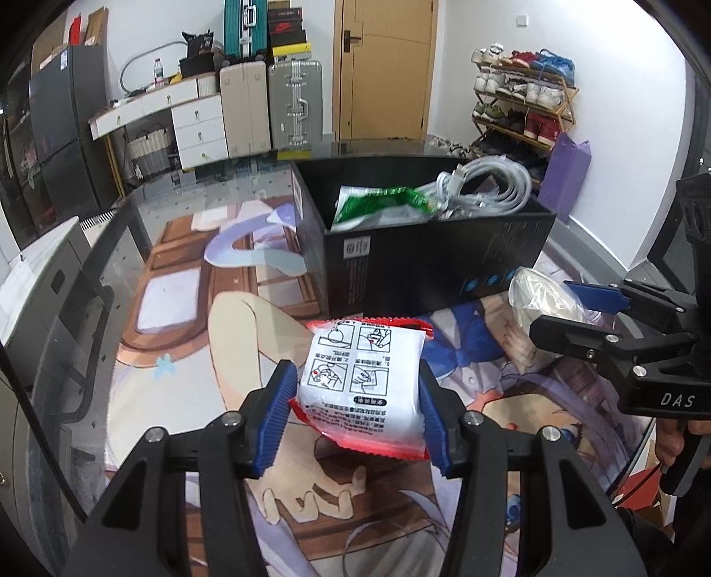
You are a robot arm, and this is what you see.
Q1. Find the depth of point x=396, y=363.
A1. 0.104 metres from the camera.

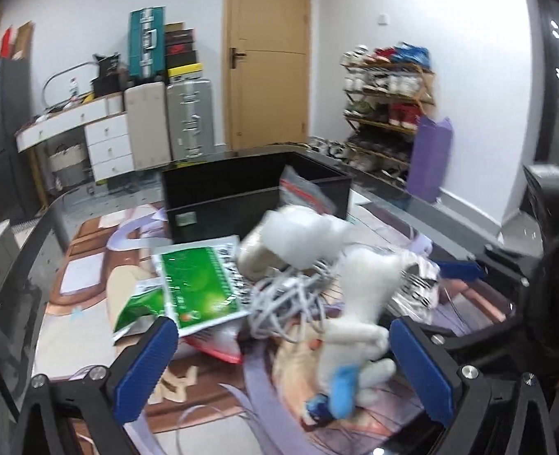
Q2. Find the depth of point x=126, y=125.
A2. 1.354 metres from the camera.

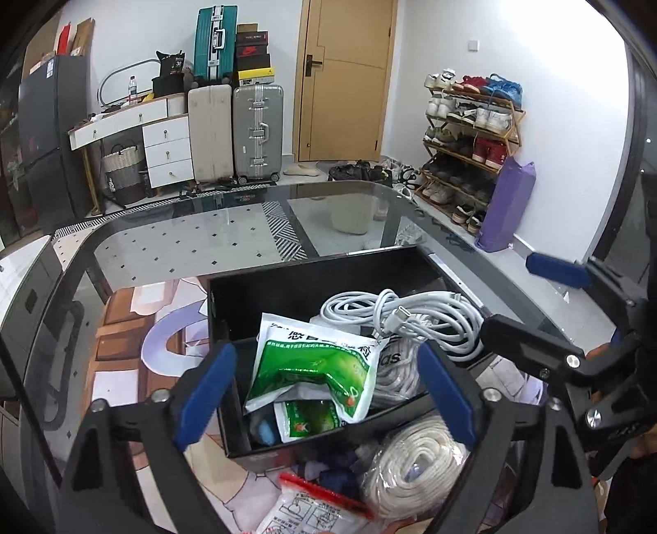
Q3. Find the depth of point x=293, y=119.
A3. 1.736 metres from the camera.

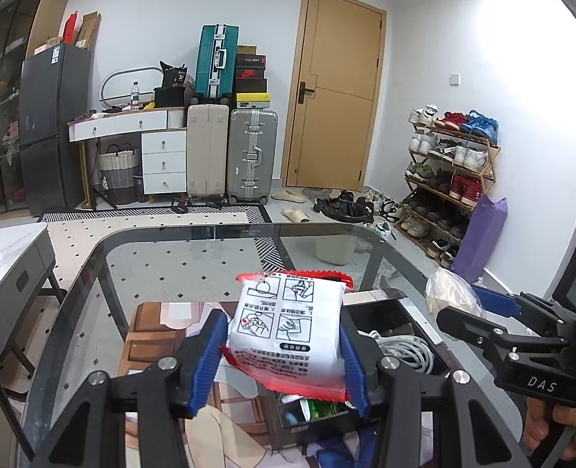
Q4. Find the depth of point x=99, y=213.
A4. 1.392 metres from the camera.

